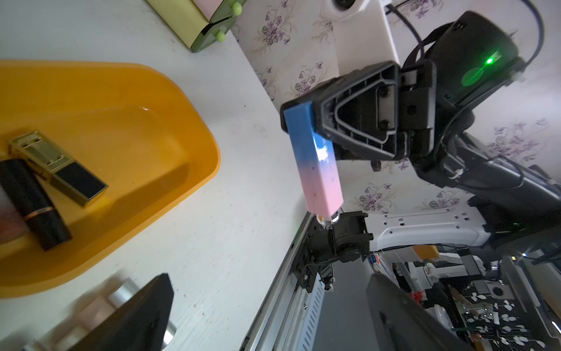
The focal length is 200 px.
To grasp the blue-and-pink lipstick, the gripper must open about 1 inch.
